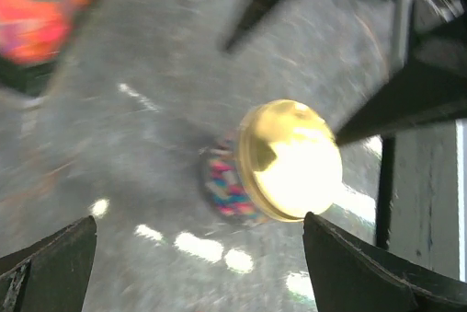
Hey, is the gold lid within 20 cm of your fingertips right now? True or false?
True.
